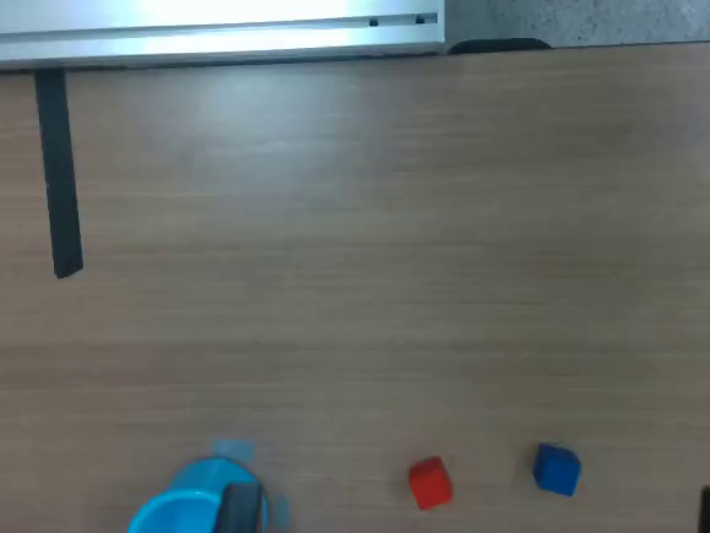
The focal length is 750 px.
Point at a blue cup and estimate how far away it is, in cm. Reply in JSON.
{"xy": [185, 514], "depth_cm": 60.0}
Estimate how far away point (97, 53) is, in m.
0.499
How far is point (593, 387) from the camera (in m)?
0.564
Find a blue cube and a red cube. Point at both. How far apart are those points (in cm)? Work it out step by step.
Blue cube: pixel (558, 466), depth ≈ 54.8 cm
Red cube: pixel (430, 483), depth ≈ 55.9 cm
Difference across the image ≈ 9.3 cm
Depth difference = 55.9 − 54.8 = 1.1 cm
Straight-line distance = √(difference across the image² + depth difference²) = √(9.3² + 1.1²) = 9.4 cm
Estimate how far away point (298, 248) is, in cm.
56.8
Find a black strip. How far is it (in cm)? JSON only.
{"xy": [49, 80], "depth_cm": 56.6}
